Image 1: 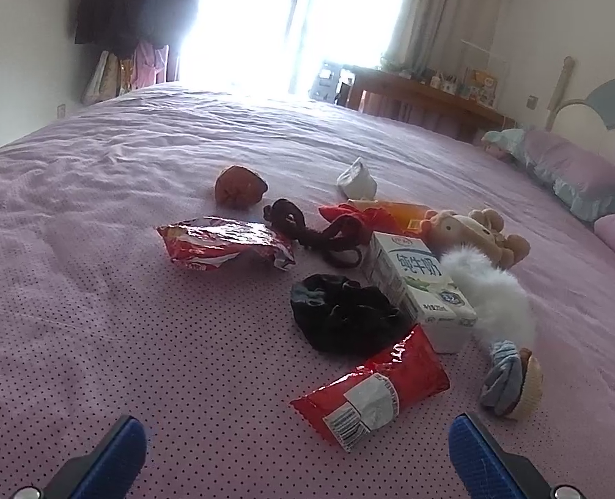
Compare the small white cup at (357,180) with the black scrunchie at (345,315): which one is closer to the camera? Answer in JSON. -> {"estimate": "black scrunchie"}
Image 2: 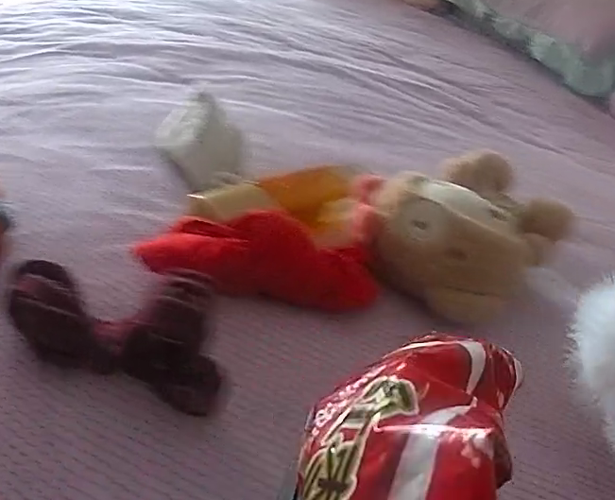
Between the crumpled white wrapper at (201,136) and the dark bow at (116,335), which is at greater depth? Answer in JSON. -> {"estimate": "crumpled white wrapper"}
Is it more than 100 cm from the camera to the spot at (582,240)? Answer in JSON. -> {"estimate": false}
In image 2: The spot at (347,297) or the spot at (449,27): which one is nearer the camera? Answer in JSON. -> {"estimate": "spot at (347,297)"}
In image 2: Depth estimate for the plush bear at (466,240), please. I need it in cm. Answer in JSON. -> {"estimate_cm": 27.4}
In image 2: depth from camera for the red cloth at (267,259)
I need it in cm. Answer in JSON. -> {"estimate_cm": 25.9}
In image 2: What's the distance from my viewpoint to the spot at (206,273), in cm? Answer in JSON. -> {"estimate_cm": 23.7}
